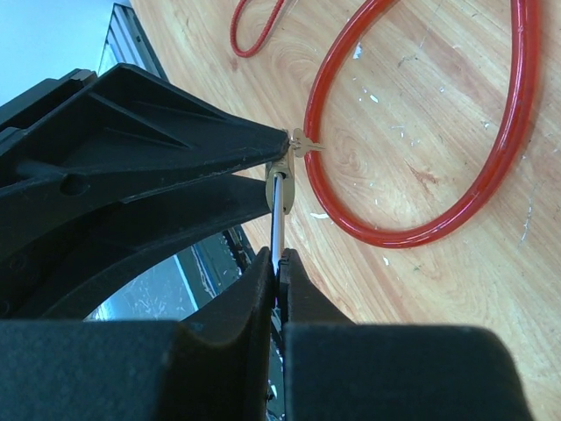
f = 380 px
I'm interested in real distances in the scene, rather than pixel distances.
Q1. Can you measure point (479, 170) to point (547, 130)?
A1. approximately 42 mm

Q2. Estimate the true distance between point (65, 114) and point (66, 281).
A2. approximately 67 mm

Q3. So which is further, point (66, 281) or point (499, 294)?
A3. point (499, 294)

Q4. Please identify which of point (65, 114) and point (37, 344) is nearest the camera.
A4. point (37, 344)

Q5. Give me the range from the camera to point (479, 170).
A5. approximately 231 mm

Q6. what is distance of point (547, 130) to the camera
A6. approximately 202 mm

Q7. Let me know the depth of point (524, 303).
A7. approximately 218 mm

